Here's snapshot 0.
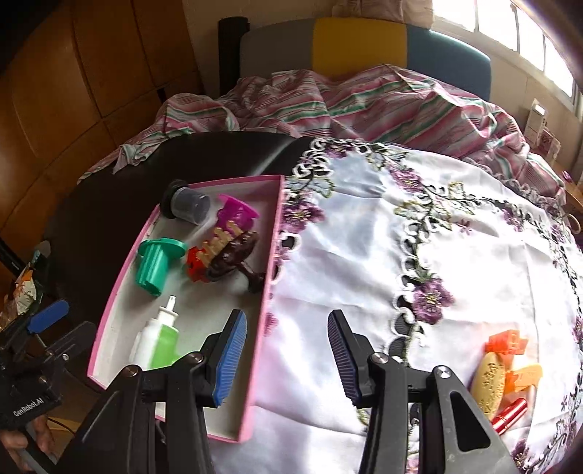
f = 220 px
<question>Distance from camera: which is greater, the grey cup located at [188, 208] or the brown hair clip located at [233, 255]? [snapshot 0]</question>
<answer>The grey cup.</answer>
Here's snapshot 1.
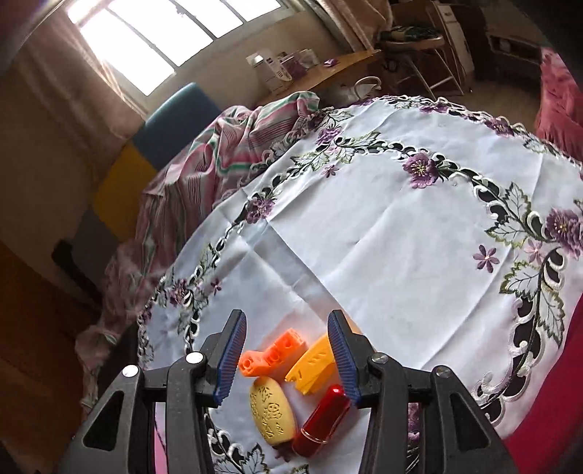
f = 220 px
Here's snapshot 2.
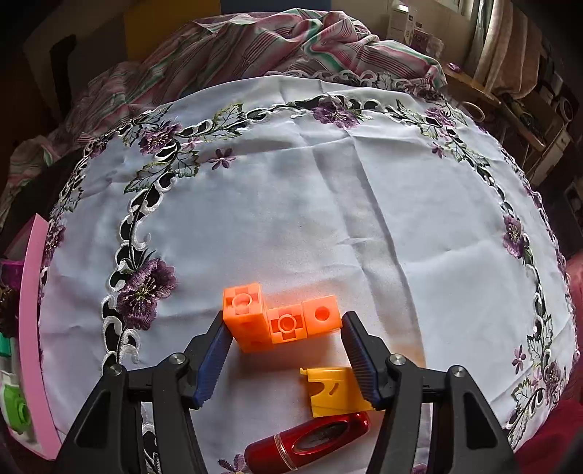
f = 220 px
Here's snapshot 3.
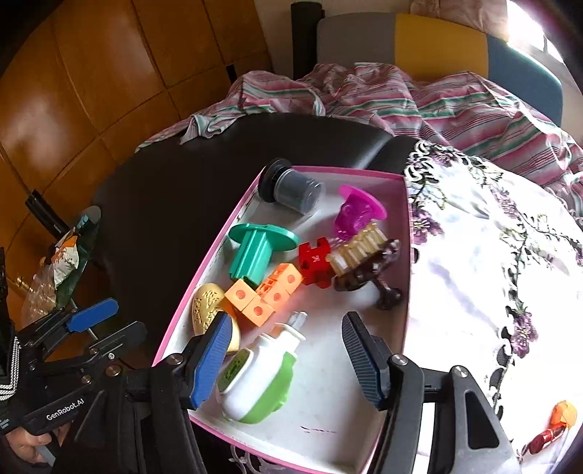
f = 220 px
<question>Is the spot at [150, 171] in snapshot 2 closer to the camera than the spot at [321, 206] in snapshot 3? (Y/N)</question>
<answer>Y.</answer>
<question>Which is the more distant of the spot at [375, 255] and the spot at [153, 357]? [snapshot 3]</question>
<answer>The spot at [153, 357].</answer>
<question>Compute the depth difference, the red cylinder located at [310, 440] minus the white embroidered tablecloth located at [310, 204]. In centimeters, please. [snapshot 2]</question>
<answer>Approximately -9.0 centimetres.</answer>
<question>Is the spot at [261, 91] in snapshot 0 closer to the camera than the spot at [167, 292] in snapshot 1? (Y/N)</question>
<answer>N.</answer>
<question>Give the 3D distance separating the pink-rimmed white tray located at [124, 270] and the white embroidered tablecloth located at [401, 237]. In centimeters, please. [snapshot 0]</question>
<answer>Approximately 34.4 centimetres.</answer>
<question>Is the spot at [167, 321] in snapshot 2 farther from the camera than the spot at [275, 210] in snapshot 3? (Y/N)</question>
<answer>N.</answer>
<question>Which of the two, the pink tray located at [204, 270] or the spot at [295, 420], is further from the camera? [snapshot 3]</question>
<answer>The pink tray located at [204, 270].</answer>
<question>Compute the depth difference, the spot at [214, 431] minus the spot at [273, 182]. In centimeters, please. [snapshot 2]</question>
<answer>Approximately -8.4 centimetres.</answer>
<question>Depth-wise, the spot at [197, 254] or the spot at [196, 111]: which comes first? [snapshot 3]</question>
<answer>The spot at [197, 254].</answer>
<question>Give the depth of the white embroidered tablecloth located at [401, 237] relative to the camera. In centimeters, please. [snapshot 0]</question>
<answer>Approximately 24.7 centimetres.</answer>
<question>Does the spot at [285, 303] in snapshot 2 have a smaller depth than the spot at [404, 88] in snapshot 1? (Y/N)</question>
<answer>Y.</answer>
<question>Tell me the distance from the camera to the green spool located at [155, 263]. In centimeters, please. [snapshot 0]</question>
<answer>Approximately 21.9 centimetres.</answer>
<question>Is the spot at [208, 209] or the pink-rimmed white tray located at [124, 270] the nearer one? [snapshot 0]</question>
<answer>The pink-rimmed white tray located at [124, 270].</answer>
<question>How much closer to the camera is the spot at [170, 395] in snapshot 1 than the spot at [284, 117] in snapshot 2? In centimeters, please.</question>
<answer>17.6 centimetres.</answer>
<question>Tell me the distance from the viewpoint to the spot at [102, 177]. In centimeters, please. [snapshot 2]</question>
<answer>Approximately 20.3 centimetres.</answer>
